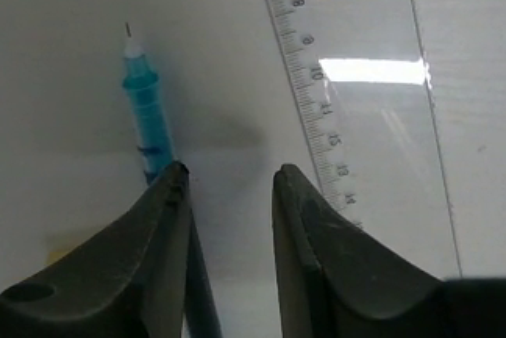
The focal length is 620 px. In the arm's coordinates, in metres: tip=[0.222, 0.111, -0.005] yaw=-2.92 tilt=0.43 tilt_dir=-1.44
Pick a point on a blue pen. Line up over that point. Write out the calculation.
Blue pen: pixel (142, 85)
Where the gripper would land: (228, 150)
Gap right in the picture ≈ -0.020 m
Gap up in the picture ≈ 0.021 m
Picture right, in the arm's axes = (cos(yaw), sin(yaw)) = (cos(-2.92), sin(-2.92)) = (-0.976, -0.220)
Picture up, in the arm's axes = (-sin(yaw), cos(yaw)) = (0.220, -0.976)
Move = gap right × picture right + gap up × picture up = -0.020 × (-0.976, -0.220) + 0.021 × (0.220, -0.976) = (0.024, -0.016) m
Target = tip + move = (0.222, 0.111) + (0.024, -0.016) = (0.246, 0.095) m
Length of the move = √(0.024² + (-0.016)²) = 0.029 m
Lined up to begin with (within 0.02 m)? 0.029 ≥ 0.02, so no
